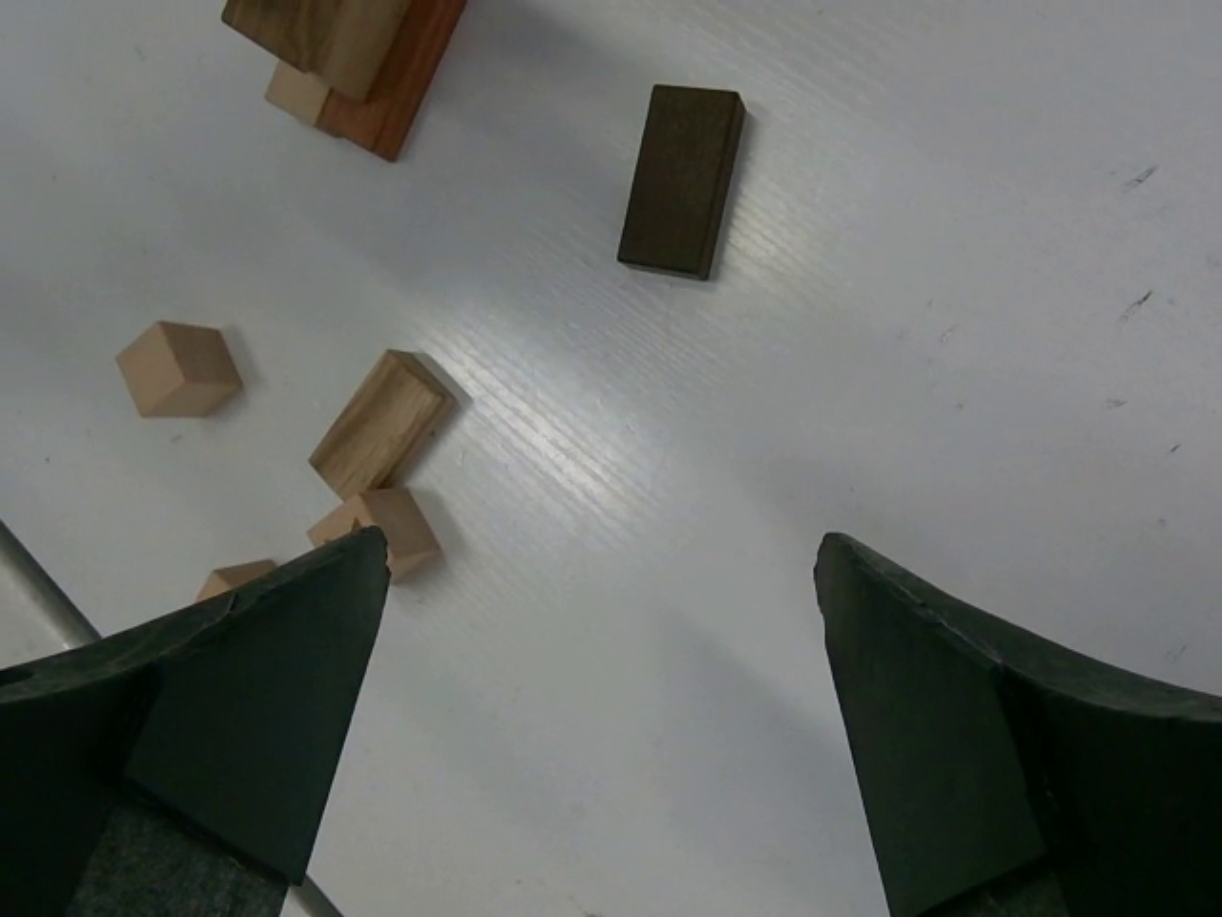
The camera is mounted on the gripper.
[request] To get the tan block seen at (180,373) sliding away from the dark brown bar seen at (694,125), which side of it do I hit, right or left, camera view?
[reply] right
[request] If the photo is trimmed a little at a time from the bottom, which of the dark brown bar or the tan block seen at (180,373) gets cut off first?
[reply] the tan block
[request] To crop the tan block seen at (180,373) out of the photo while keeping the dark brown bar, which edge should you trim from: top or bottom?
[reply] bottom
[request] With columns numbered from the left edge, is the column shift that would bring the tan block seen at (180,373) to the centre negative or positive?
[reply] positive
